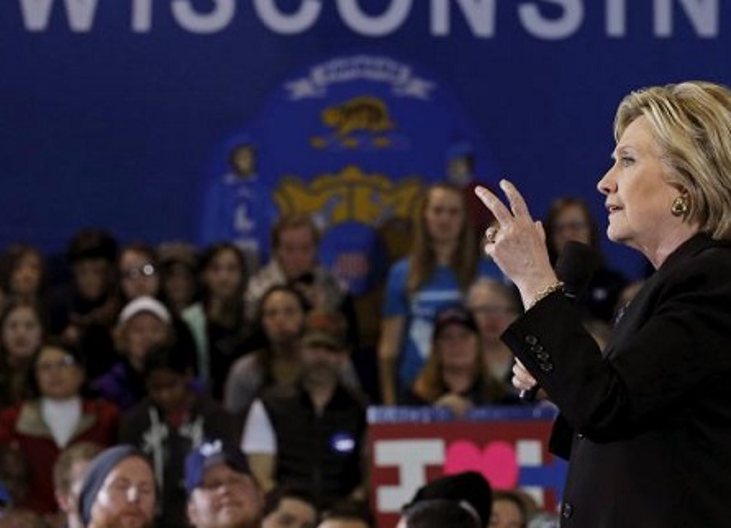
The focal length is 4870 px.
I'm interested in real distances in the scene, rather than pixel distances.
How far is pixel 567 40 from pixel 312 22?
3.52 ft

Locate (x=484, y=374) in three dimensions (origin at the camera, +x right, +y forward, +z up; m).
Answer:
(0.39, 15.87, -0.36)

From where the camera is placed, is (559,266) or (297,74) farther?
(297,74)

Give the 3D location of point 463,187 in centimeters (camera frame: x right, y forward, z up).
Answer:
(39, 1934, 30)

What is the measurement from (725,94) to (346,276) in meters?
13.8

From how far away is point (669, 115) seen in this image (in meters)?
5.74

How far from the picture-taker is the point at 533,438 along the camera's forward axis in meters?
15.0

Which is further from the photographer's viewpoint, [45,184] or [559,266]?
[45,184]

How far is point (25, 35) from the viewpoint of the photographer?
66.6 feet

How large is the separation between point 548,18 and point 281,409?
5115mm

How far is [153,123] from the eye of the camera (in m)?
20.5

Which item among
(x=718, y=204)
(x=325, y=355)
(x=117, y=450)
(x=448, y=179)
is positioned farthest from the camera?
(x=448, y=179)

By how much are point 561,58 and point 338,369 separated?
15.5 ft

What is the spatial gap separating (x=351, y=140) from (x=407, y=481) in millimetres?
5727

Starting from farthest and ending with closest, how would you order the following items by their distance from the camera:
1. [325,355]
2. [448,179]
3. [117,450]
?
[448,179] → [325,355] → [117,450]

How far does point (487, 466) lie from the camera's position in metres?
14.9

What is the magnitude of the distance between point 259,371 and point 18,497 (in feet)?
4.43

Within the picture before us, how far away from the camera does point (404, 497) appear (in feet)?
47.8

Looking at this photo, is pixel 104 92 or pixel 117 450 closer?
pixel 117 450

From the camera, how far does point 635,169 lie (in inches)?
228

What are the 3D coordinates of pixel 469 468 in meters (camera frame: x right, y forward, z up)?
(0.32, 14.90, -0.62)

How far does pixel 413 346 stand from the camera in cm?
1695

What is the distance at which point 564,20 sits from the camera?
2036cm
